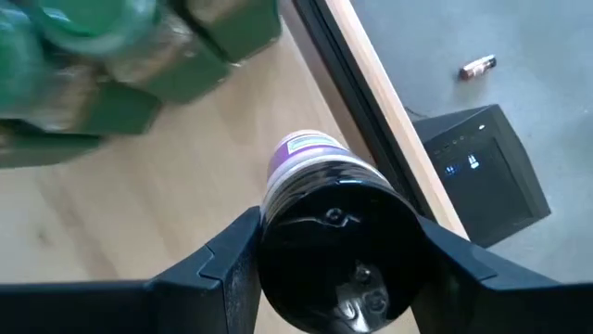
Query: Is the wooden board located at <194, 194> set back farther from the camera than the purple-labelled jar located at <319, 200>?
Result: Yep.
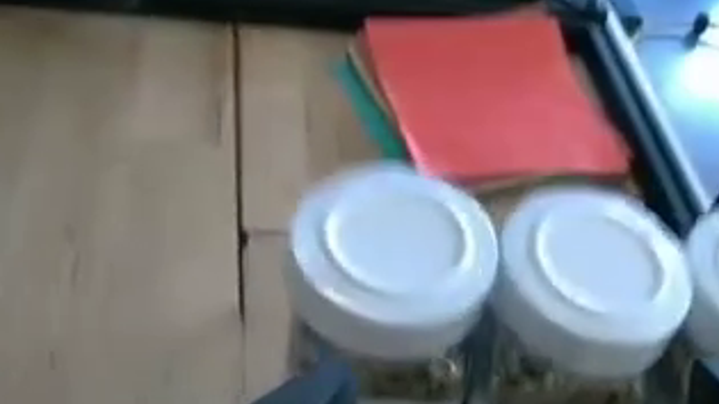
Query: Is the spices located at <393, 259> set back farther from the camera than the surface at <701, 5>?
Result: Nope.
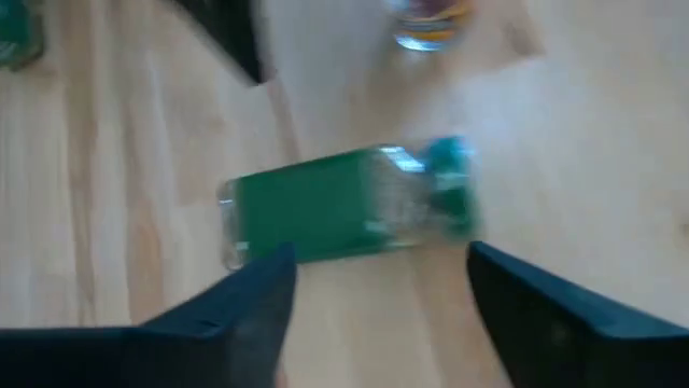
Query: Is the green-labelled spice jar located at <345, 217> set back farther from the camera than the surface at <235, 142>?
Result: Nope.
